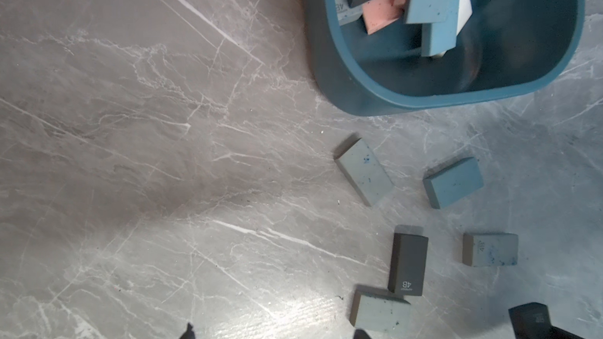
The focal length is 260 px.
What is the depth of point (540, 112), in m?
0.233
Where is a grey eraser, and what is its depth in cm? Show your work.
Location: (487, 248)
Edge pixels: (462, 250), (517, 249)
Size in pixels = sqrt((517 - 462)^2 + (250 - 249)^2) = 55 px
Actual size: about 4.7 cm
Depth = focal length * actual size / size in pixels = 260 * 4.7 / 55 = 22.2 cm
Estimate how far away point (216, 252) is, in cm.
19.2
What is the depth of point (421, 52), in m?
0.208
